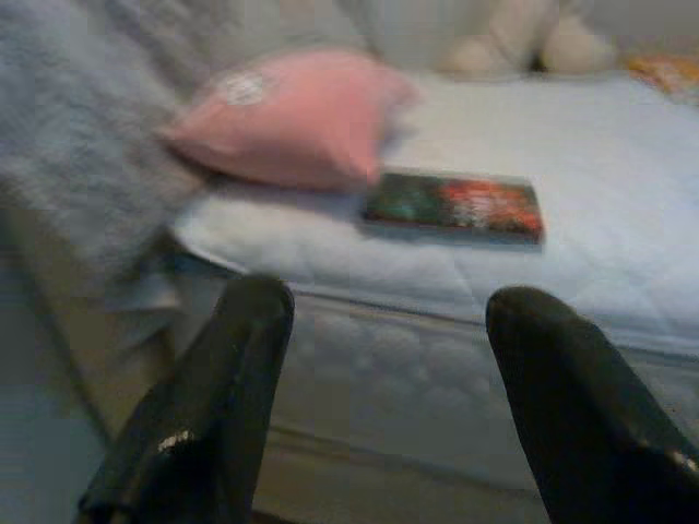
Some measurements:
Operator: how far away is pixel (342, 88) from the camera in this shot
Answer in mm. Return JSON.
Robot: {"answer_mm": 575}
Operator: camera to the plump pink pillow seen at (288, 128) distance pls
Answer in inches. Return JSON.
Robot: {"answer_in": 20.6}
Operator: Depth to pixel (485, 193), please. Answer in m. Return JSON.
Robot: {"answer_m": 0.567}
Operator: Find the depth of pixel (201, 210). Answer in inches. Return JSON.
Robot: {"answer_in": 22.6}
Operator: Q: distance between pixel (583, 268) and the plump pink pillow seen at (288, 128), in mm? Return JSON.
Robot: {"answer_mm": 364}
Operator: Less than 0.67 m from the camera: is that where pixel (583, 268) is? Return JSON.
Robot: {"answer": true}
